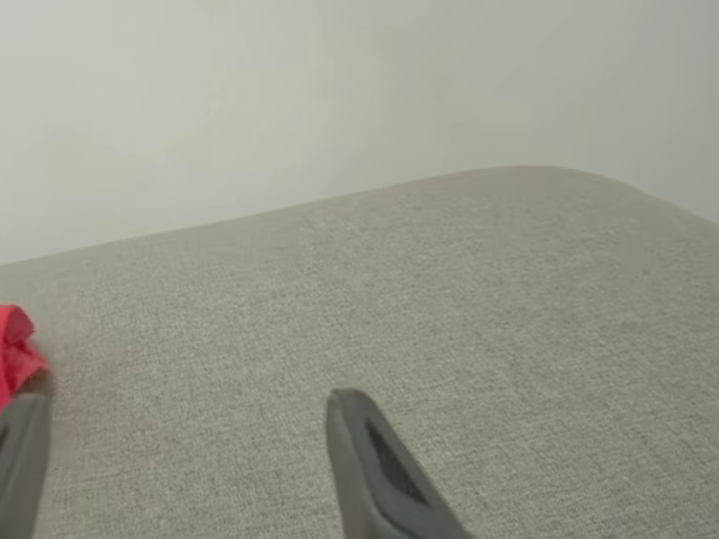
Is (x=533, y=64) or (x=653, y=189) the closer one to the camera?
(x=533, y=64)

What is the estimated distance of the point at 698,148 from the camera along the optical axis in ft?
2.470

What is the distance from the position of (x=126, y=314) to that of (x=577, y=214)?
260 millimetres

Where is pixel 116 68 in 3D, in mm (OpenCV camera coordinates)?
(-192, -160, 561)

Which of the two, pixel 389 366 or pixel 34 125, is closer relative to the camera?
pixel 389 366

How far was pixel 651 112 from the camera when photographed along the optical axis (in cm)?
72.5

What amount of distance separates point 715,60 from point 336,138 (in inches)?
13.68

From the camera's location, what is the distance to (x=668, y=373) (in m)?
0.280

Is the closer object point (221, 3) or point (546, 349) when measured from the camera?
point (546, 349)

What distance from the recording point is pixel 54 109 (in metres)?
0.553

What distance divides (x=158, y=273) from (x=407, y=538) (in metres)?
0.315

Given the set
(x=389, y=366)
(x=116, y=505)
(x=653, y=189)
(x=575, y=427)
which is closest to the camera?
(x=116, y=505)

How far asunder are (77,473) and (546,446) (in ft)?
0.529

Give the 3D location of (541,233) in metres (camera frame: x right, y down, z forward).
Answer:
(0.094, -0.017, 0.404)

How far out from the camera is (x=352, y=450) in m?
0.097

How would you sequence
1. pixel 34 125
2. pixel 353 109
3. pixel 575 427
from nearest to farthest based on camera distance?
pixel 575 427, pixel 34 125, pixel 353 109

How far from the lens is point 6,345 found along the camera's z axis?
23.0 centimetres

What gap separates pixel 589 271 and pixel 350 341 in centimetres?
12.7

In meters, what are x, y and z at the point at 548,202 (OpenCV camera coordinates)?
(0.109, -0.037, 0.454)

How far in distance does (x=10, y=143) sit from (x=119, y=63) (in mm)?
110

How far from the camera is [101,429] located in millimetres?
245

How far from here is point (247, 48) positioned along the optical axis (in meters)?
0.591

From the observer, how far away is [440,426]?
250 mm
